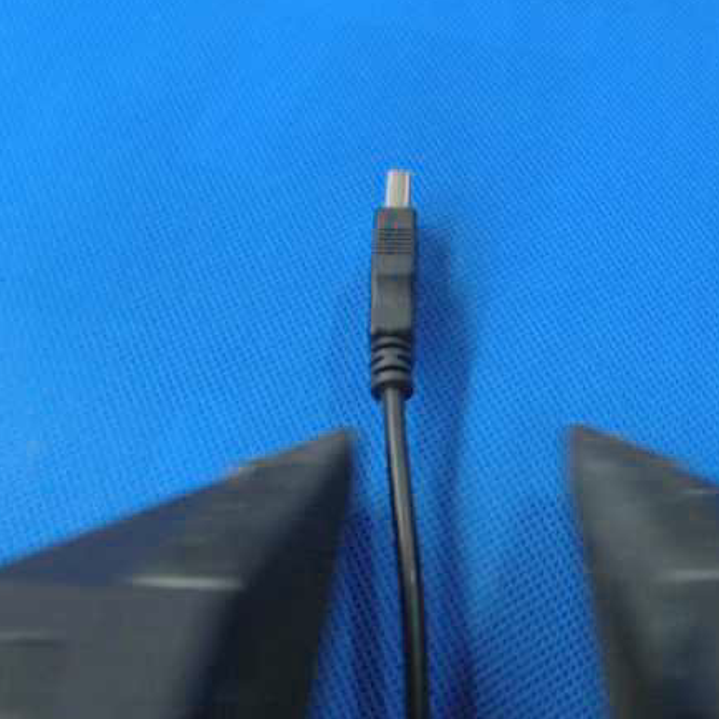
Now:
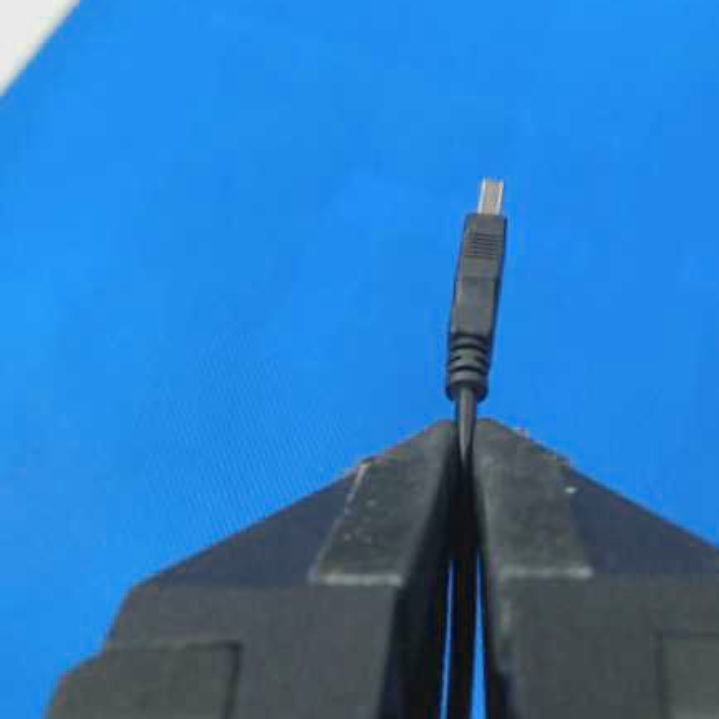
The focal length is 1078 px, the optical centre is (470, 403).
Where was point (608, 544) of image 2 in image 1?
on the gripper
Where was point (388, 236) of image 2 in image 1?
[342, 21]
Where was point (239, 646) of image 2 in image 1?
on the gripper
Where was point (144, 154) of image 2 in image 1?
out of view
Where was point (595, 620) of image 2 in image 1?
on the gripper
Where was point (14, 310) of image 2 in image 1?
out of view
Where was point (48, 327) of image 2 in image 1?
out of view
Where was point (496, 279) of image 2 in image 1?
moved
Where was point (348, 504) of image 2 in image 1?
on the gripper
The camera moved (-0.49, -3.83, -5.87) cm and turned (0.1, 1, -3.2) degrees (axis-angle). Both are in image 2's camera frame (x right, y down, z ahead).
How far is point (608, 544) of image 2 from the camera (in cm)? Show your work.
Match in image 1: it moves with the camera, so can't triangulate
Estimated depth ~ 10.3 cm
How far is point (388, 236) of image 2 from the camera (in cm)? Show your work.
Match in image 1: (342, 21)
Lens distortion: small
Corrected for the turn = (342, 21) rotated by (-0.1, -1, 3.2) degrees = (345, 15)
Disparity in y = 15 - 236 = -221 px
Pixels from centre = 15 - 403 = -388 px
Depth = (focal length * move down - pixels from centre * move ahead) / disparity = (1078 * (-3.83) - (-388) * (-5.87)) / (-221) = (-4128.74 - 2277.56) / (-221) = -6406.3 / (-221) = 29.0 cm
